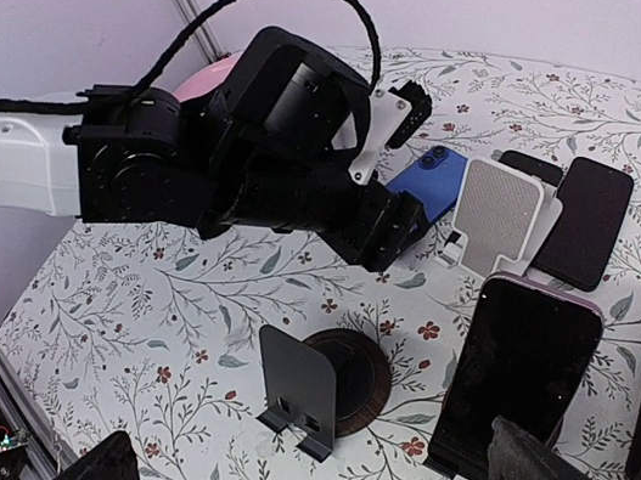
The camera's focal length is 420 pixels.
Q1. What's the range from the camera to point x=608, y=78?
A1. 43.8 cm

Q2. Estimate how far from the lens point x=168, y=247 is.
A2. 48.3 cm

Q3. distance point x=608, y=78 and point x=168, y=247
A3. 62.1 cm

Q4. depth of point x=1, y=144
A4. 16.4 cm

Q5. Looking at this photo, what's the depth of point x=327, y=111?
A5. 21.9 cm

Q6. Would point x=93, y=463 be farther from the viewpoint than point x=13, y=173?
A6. No

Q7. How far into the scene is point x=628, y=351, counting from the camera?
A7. 25.8 cm

